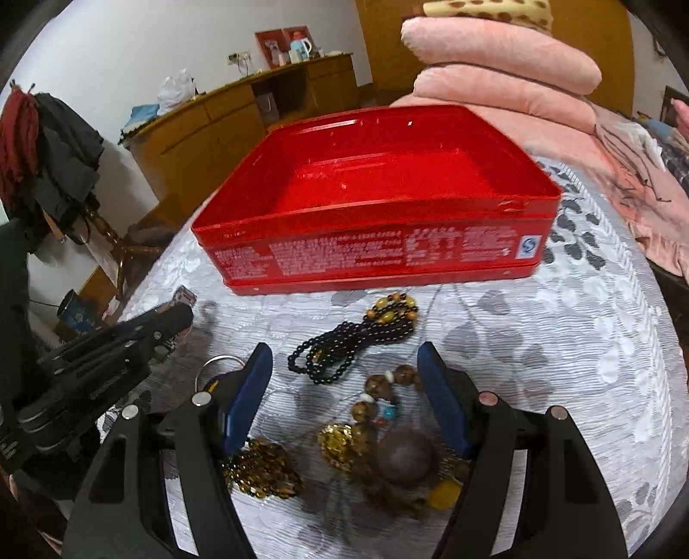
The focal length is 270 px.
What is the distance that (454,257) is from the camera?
152mm

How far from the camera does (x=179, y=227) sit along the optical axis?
1.383 m

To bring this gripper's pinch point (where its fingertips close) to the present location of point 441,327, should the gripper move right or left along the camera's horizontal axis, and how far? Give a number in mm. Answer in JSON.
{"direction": "right", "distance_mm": 58}

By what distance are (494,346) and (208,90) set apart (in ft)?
7.430

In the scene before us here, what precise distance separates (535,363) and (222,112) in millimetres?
1760

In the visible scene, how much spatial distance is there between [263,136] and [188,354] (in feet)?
5.873

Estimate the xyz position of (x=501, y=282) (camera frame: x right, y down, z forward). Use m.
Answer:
(0.109, 0.000, 0.163)

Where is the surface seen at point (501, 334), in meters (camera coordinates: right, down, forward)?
(0.095, 0.032, 0.139)

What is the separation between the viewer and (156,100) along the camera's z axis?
1089 millimetres

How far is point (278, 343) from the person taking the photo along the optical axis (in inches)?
6.60

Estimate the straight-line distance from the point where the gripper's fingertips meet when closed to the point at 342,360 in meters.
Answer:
0.023

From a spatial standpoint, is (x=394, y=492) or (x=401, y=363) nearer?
(x=394, y=492)

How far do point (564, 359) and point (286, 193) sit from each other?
31.7 cm

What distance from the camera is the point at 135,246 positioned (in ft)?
3.686

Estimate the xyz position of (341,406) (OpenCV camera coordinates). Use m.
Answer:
(-0.002, 0.068, 0.134)

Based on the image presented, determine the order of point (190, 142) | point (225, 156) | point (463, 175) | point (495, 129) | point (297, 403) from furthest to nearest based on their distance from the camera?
point (225, 156) → point (190, 142) → point (463, 175) → point (495, 129) → point (297, 403)

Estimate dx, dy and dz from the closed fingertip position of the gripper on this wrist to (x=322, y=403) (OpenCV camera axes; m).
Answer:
(-0.014, 0.031, 0.007)

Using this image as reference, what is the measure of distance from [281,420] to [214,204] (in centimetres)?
16.3

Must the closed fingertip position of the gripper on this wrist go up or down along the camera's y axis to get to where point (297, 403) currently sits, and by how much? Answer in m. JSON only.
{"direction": "down", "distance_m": 0.033}

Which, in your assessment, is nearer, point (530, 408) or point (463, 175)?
point (530, 408)

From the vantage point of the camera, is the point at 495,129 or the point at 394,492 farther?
the point at 495,129

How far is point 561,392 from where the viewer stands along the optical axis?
0.104 m

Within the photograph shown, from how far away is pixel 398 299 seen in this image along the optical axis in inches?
6.03

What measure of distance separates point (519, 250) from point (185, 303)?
0.236 meters

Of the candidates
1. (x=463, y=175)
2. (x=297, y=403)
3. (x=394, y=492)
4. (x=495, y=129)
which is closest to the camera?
(x=394, y=492)

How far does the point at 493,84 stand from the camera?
522 millimetres

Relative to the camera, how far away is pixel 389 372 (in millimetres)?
140
